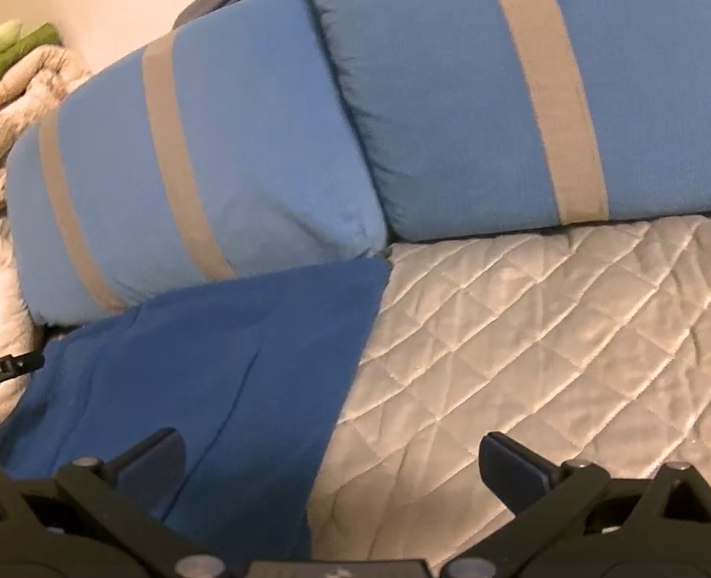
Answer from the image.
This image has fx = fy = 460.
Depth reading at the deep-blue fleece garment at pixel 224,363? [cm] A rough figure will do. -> ~34 cm.
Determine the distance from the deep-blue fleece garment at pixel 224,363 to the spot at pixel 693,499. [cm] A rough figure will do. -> ~32 cm.
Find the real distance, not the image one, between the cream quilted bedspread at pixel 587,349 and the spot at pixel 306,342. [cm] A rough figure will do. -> ~19 cm.
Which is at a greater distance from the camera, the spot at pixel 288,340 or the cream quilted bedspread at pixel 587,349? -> The spot at pixel 288,340.
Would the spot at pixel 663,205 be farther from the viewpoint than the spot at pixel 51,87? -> No.
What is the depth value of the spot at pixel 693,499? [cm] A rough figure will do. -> ~7 cm.
